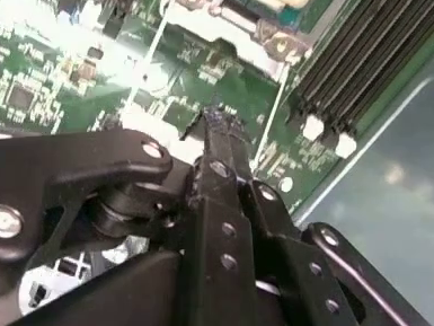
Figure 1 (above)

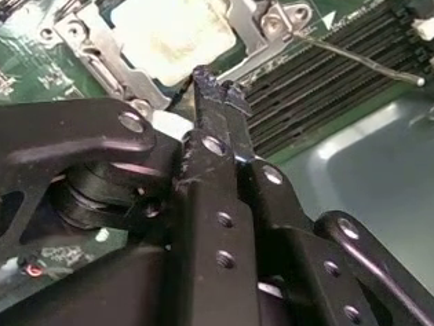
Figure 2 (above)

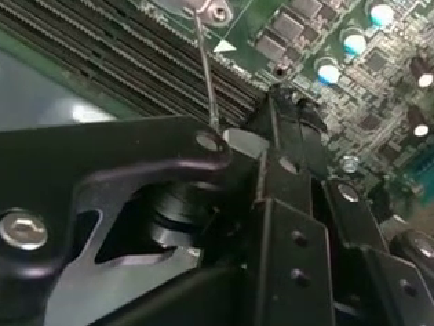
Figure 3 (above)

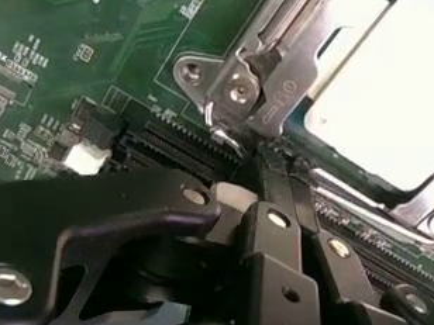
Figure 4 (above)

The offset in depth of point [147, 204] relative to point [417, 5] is -1 inch.
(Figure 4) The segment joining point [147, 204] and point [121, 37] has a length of 2 inches.
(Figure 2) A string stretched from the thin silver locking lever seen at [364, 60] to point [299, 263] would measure 7 inches.
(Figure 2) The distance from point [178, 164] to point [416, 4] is 6 inches.
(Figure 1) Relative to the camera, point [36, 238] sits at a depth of 3 inches.
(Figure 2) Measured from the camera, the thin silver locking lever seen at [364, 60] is 10 inches away.
